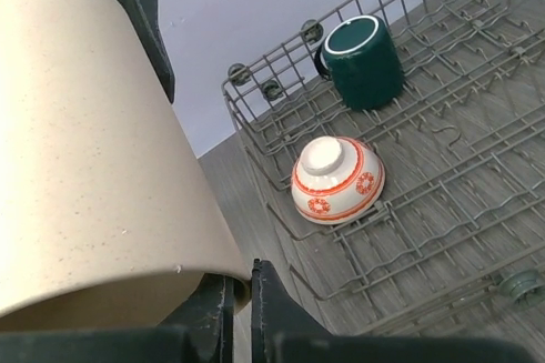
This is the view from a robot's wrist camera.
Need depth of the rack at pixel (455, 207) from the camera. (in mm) 441
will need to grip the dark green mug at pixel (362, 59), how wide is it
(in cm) 9
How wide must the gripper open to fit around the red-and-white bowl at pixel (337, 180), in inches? 4
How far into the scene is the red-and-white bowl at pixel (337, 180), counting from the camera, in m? 0.47
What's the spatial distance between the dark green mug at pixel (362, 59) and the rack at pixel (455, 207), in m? 0.21
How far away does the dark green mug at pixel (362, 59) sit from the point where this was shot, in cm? 52
